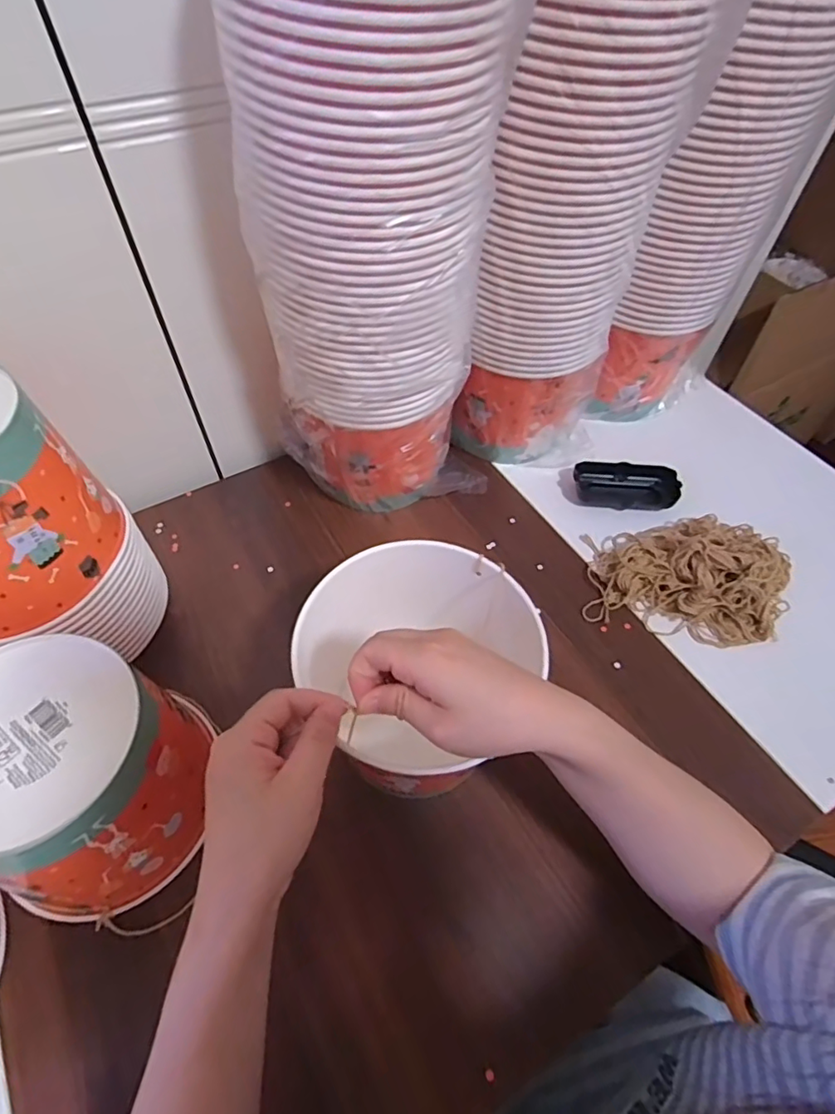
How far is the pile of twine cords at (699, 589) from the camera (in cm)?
54.2
